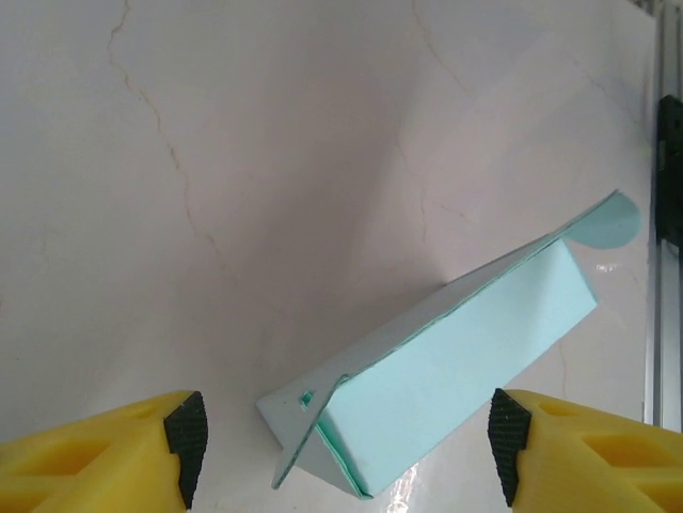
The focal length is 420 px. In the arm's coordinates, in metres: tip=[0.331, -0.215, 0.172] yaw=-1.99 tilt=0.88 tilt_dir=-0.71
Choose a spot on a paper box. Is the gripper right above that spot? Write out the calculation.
Paper box: pixel (364, 416)
Spot straight below the gripper: (259, 420)
Error right in the picture ≈ 0.023 m
Error up in the picture ≈ -0.001 m
Picture right, in the arm's axes = (cos(yaw), sin(yaw)) = (cos(-1.99), sin(-1.99)) = (-0.407, -0.913)
Picture up, in the arm's axes = (-sin(yaw), cos(yaw)) = (0.913, -0.407)
Move = error right × picture right + error up × picture up = 0.023 × (-0.407, -0.913) + (-0.001) × (0.913, -0.407) = (-0.010, -0.021) m
New position = tip + move = (0.331, -0.215) + (-0.010, -0.021) = (0.321, -0.236) m
Length of the move = √((-0.010)² + (-0.021)²) = 0.023 m
Lined up (within 0.02 m)? 0.023 ≥ 0.02, so no
